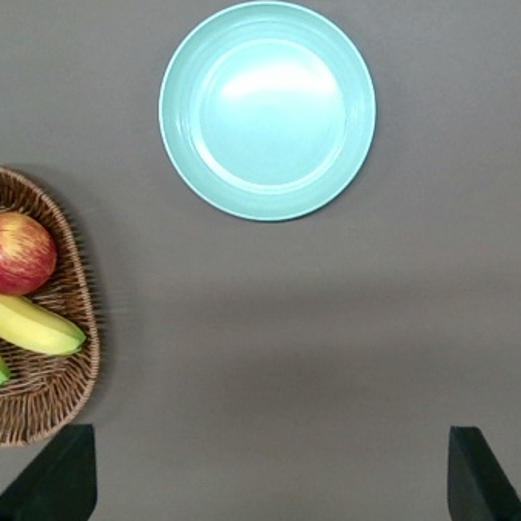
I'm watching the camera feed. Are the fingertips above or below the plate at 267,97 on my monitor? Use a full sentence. In the picture, the fingertips are below the plate at 267,97.
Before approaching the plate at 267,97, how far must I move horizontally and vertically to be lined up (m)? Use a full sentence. The in-plane displacement between the gripper axis and the plate at 267,97 amounts to 0.032m left and 0.135m up.
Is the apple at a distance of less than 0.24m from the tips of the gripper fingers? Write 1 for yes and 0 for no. 0
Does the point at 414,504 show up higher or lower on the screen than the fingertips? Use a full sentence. The point at 414,504 is lower in the image.
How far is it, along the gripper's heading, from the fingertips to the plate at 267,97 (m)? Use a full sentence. The remaining forward travel before the fingers are even with the plate at 267,97 is 0.411m.
